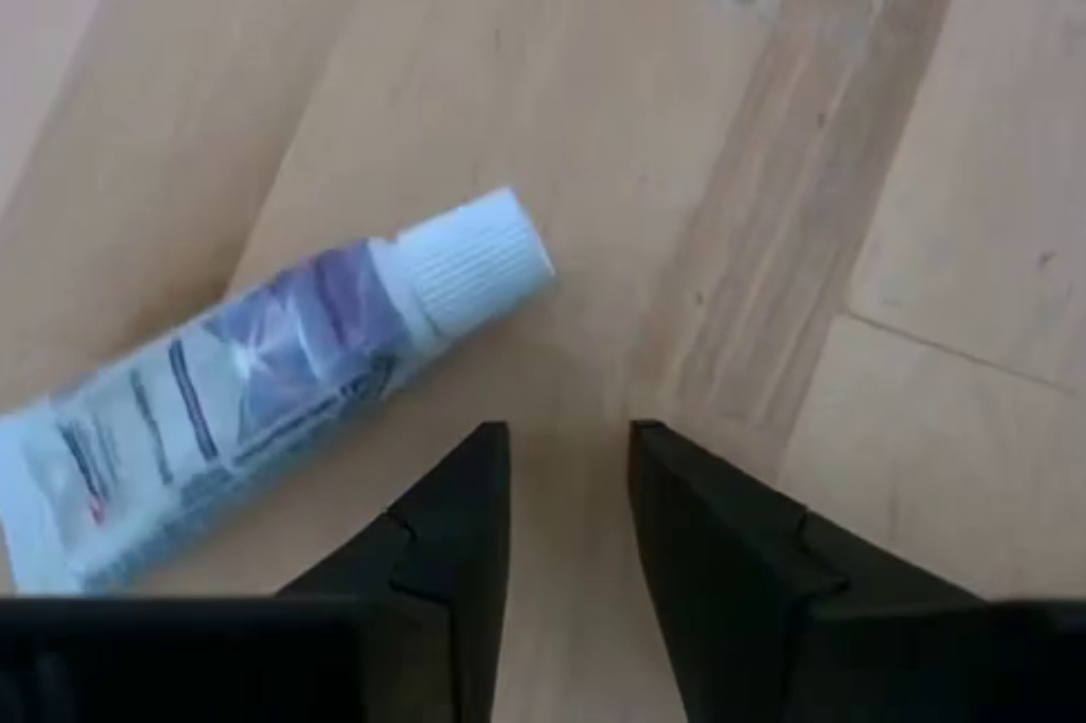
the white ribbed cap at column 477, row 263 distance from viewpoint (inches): 3.9
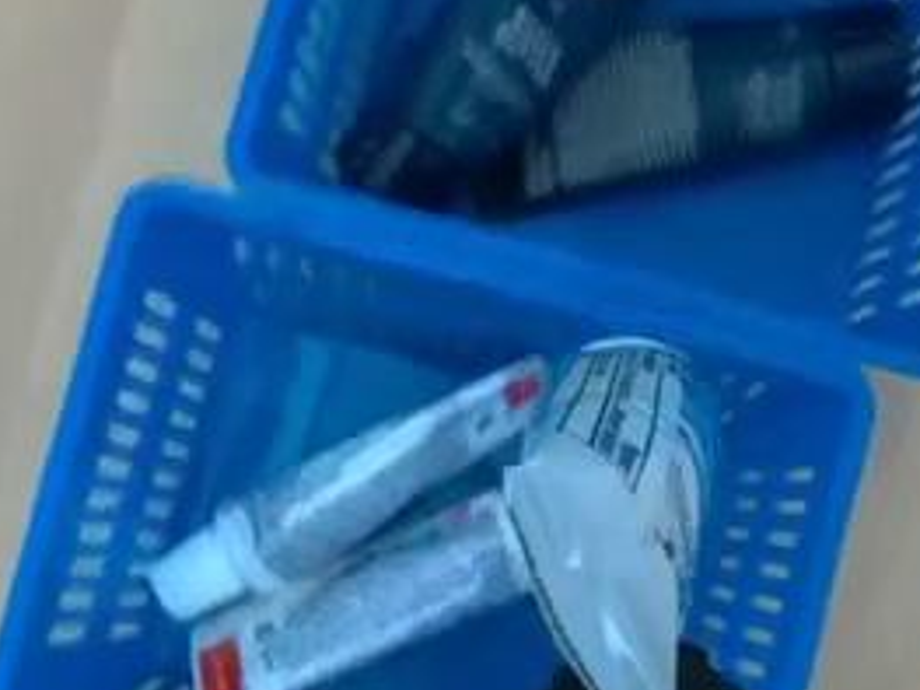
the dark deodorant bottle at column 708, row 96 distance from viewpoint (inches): 10.3
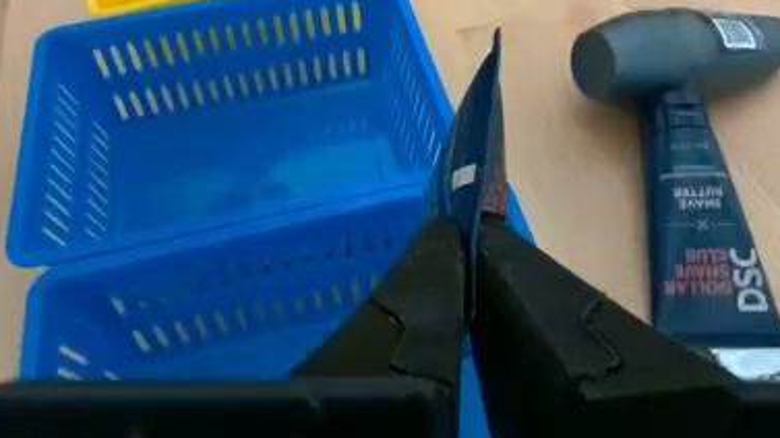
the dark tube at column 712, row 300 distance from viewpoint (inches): 9.4
